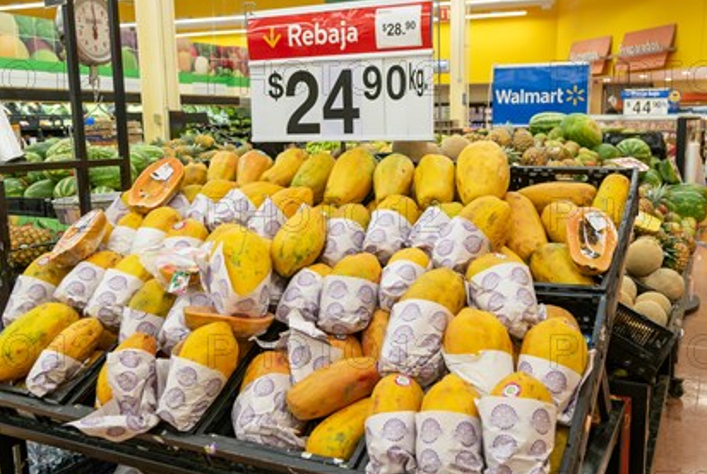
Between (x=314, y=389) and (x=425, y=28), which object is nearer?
(x=314, y=389)

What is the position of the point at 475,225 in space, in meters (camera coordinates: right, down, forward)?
(0.28, -0.03, 1.72)

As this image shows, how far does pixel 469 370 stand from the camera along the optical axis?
140 centimetres

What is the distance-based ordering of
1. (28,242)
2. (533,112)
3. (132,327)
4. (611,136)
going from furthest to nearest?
(533,112)
(611,136)
(28,242)
(132,327)

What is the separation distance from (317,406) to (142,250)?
2.24ft

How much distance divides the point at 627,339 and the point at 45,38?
970 cm

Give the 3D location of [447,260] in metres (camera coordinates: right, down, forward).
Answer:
(0.21, 0.05, 1.66)

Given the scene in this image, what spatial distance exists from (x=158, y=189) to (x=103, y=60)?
1.00 metres

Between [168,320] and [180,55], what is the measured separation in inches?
458

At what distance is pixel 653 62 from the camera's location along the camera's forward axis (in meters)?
18.0

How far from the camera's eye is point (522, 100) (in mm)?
7817

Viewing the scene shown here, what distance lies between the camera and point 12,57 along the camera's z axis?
9.55m

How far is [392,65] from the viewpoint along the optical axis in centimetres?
211

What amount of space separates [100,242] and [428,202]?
90 cm

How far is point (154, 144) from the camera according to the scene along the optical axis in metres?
5.54

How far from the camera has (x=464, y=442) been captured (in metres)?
1.29

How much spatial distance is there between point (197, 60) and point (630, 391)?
11.7 m

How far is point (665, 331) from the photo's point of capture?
229 cm

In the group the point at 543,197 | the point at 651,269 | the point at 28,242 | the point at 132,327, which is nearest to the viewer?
the point at 132,327

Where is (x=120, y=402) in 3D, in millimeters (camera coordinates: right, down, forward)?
(-493, 352, 1595)

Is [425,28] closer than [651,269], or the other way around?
[425,28]

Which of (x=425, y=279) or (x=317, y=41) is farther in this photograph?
(x=317, y=41)

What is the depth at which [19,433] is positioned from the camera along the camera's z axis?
6.05ft
